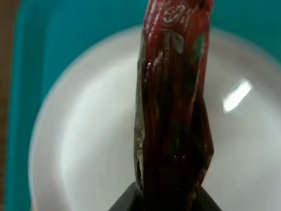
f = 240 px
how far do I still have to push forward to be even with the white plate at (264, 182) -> Close to 44 millimetres.
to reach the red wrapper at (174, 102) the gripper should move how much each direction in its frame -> The red wrapper at (174, 102) is 3 millimetres to the right, 41 millimetres up and 1 millimetre back.
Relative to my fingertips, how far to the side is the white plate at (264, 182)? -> I'd say 61 millimetres to the right.
